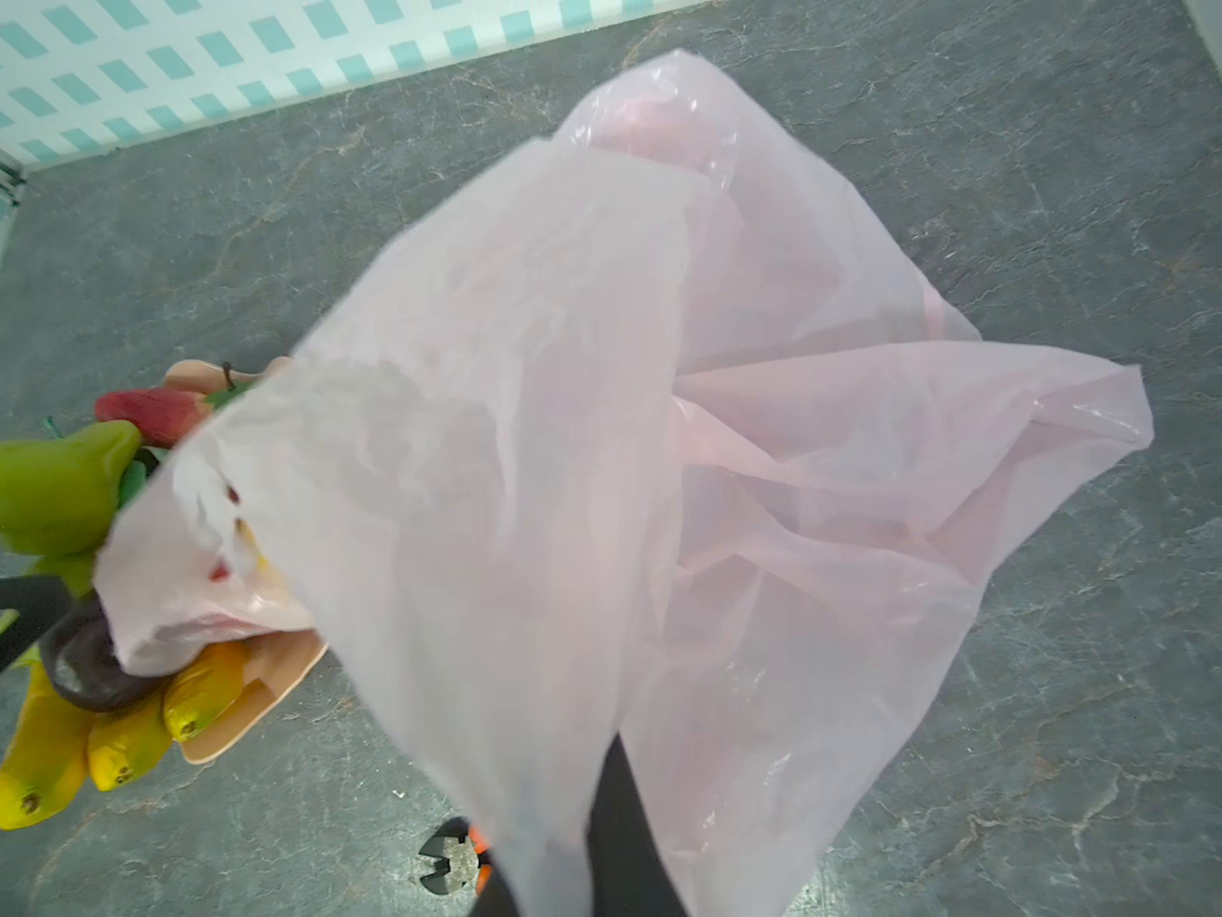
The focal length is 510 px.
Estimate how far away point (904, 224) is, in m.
0.370
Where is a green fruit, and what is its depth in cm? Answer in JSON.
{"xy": [40, 491], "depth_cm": 27.2}
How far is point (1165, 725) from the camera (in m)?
0.272
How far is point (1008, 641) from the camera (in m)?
0.294
